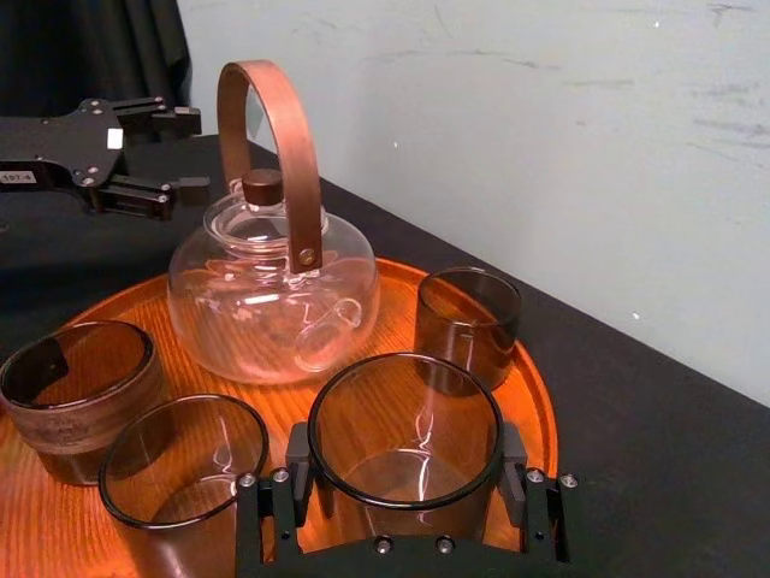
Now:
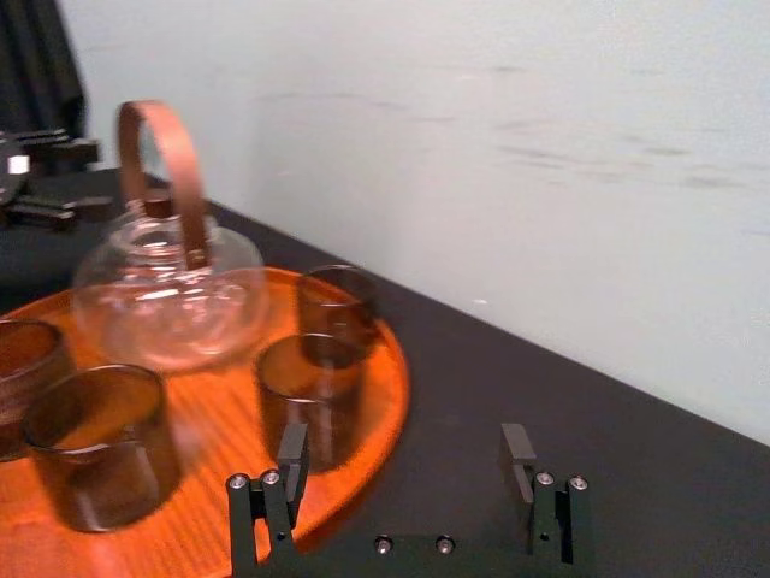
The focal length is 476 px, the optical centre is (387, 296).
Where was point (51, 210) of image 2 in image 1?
[147, 192]
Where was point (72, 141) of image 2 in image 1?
[173, 110]
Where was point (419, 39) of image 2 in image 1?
out of view
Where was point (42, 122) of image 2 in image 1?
[150, 86]
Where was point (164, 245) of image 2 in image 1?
[266, 239]
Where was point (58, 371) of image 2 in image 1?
[145, 392]
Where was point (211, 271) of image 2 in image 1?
[319, 273]
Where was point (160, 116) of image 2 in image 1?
[270, 80]
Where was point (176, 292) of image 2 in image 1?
[279, 297]
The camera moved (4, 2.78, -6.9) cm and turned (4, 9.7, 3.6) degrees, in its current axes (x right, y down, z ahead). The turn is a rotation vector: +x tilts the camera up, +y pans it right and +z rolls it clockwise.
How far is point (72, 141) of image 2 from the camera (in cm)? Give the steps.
Same point in image 1: (173, 110)
Lens distortion: small
With the camera's turn undone = (173, 110) rotated by (-4, -9.7, -3.6) degrees = (63, 148)
Parallax in x = 63 - 72 = -9 px, too small to triangulate
Depth: about 39.7 cm
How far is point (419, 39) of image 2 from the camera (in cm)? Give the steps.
Same point in image 1: out of view, so can't triangulate
Depth: about 42.0 cm
